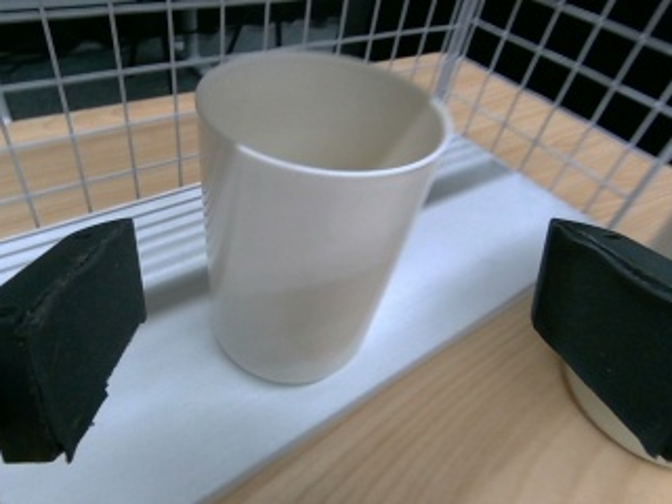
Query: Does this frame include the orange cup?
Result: No
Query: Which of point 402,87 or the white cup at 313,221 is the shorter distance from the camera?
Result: That would be the white cup at 313,221.
